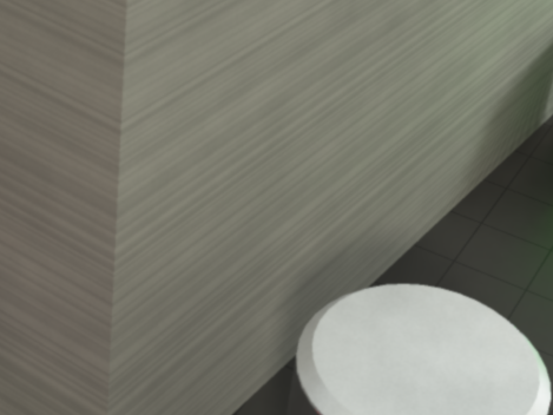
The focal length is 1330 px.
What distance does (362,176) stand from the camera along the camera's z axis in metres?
0.52

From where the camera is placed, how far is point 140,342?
418 millimetres

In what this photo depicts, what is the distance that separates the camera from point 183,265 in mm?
420

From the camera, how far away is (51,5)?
1.147 ft

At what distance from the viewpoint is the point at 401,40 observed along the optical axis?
0.49 meters

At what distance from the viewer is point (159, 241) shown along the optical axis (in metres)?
0.40

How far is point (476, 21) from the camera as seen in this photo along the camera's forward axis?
21.73 inches

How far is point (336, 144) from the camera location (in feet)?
1.58
